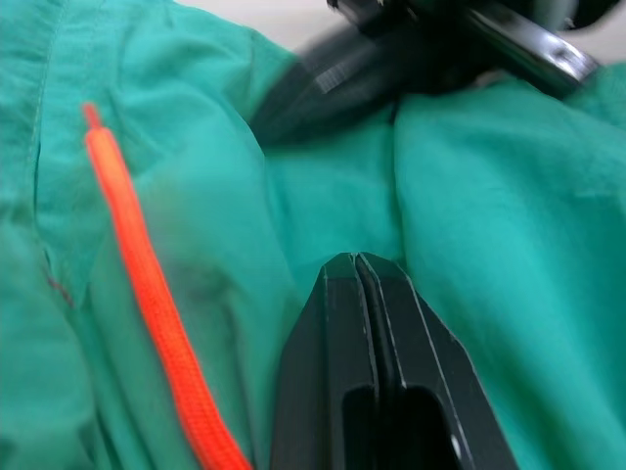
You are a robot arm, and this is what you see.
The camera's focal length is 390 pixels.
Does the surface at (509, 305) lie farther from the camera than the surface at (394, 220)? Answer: No.
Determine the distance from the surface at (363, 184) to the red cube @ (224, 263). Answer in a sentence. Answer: This photo doesn't show any red cube.
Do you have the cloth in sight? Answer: Yes.
